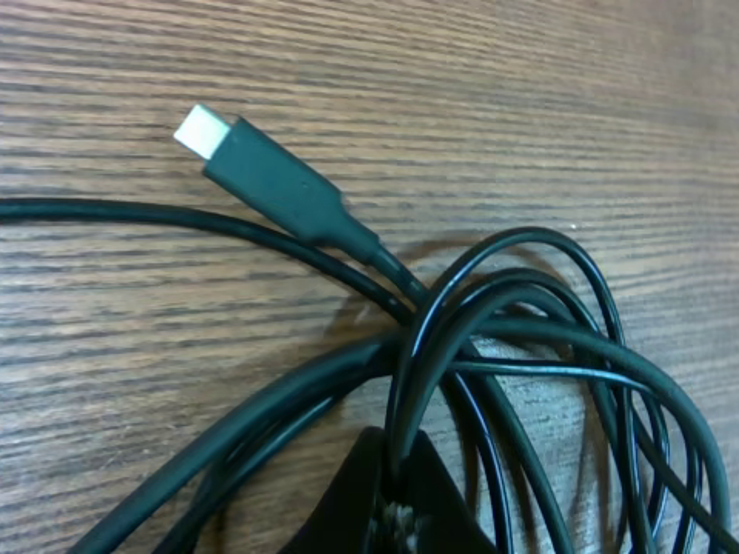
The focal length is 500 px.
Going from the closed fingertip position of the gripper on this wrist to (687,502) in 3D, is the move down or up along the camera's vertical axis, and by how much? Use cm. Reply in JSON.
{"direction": "down", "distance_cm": 2.1}

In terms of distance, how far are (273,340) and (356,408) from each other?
2.2 cm

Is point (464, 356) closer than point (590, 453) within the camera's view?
Yes

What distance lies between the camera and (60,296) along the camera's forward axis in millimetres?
86

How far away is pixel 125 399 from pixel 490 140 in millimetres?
98

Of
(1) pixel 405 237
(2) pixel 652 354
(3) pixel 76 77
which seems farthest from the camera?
(2) pixel 652 354

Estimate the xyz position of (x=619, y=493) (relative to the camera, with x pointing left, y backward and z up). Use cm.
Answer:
(-6.5, -12.5, -5.6)

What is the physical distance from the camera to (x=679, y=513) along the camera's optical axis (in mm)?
132

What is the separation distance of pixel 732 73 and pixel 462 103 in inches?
4.77

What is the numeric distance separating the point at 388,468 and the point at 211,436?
0.03m

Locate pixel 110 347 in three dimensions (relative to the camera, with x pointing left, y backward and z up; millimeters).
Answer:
(44, -88, -12)

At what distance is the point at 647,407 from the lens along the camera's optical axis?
12.6 cm

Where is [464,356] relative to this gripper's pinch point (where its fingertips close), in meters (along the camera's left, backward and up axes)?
(-0.015, -0.008, 0.017)

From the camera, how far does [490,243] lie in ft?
0.35

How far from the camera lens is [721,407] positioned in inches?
5.73

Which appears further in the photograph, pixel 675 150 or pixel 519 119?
pixel 675 150

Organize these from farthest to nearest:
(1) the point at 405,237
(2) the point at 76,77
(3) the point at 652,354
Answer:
(3) the point at 652,354, (1) the point at 405,237, (2) the point at 76,77

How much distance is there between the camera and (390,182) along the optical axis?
0.11 meters

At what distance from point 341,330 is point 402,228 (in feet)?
0.09

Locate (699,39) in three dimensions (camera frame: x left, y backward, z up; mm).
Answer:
(-115, -165, 83)

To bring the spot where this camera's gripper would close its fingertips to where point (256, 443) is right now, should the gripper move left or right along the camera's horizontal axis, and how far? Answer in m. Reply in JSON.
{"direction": "left", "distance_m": 0.025}

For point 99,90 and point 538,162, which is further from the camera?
point 538,162

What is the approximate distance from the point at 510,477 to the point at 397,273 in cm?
5.5

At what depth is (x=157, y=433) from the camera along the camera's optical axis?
8.9 cm

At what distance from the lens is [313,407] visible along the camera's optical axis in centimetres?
9.5

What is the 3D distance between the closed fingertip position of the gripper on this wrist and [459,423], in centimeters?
2.2

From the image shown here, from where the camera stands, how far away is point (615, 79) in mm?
145
